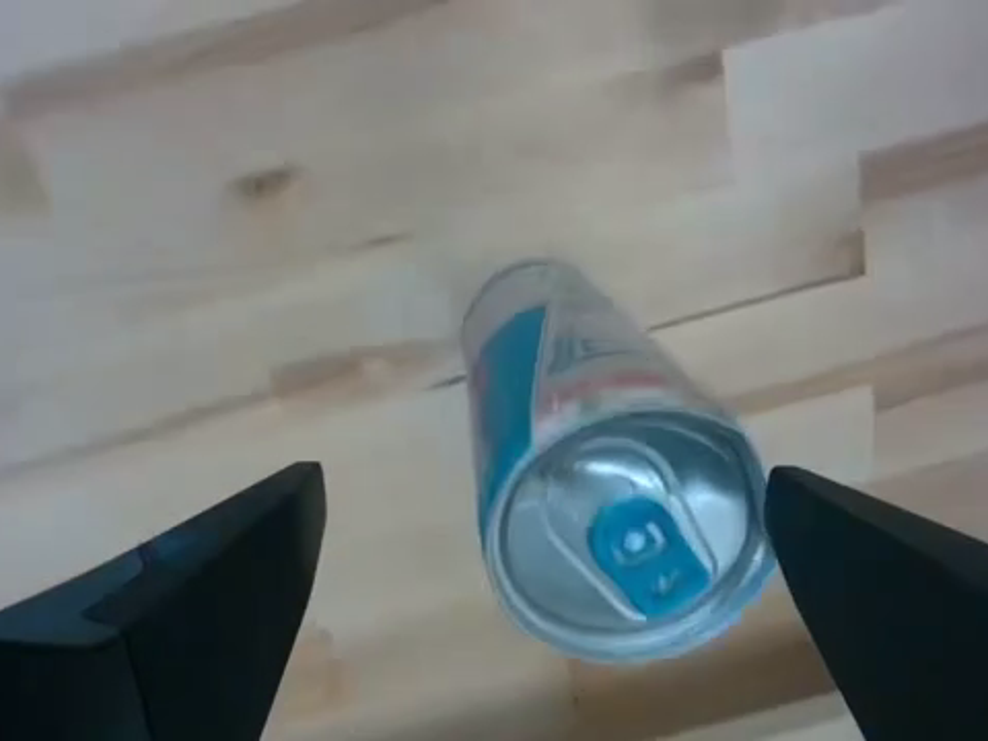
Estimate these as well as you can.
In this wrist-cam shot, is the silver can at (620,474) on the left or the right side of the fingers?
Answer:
Right.
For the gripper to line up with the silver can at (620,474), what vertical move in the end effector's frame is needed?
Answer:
0.1 in up.
